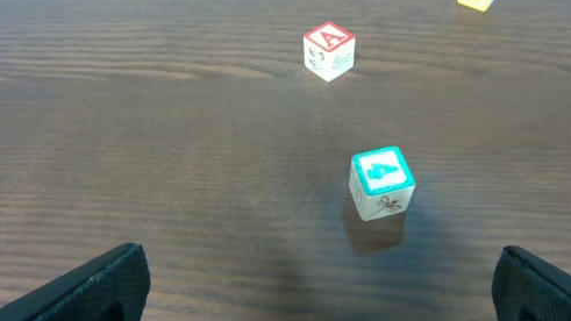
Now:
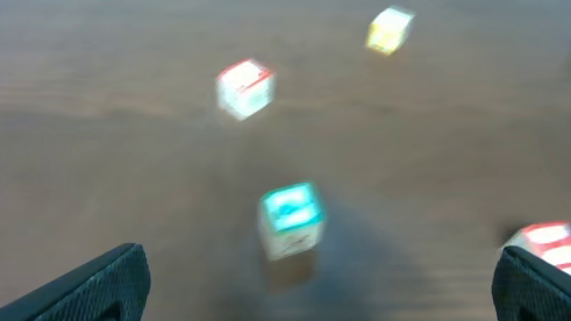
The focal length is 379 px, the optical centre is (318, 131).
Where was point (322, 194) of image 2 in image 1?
[413, 158]
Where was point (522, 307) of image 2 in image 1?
on the gripper
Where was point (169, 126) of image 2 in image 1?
[255, 89]
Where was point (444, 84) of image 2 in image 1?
[544, 44]
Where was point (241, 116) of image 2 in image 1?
[325, 79]
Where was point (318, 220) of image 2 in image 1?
[412, 182]
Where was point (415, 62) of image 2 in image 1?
[510, 21]
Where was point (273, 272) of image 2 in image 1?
[361, 233]
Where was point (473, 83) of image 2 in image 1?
out of view
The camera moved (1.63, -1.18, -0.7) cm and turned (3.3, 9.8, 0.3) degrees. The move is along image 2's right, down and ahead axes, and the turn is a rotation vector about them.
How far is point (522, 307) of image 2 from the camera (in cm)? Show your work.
Same point in image 1: it moves with the camera, so can't triangulate
Depth: about 8.2 cm
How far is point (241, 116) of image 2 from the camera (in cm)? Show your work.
Same point in image 1: (325, 79)
Lens distortion: small
Corrected for the turn = (325, 79) rotated by (-3.3, -9.8, -0.3) degrees = (260, 101)
Disparity in x = 260 - 241 = 19 px
Pixels from centre = 260 - 318 = -58 px
Depth = (focal length * move right - pixels from centre * move ahead) / disparity = (379 * 1.63 - (-58) * (-0.7)) / 19 = (617.77 - 40.6) / 19 = 577.17 / 19 = 30.4 cm
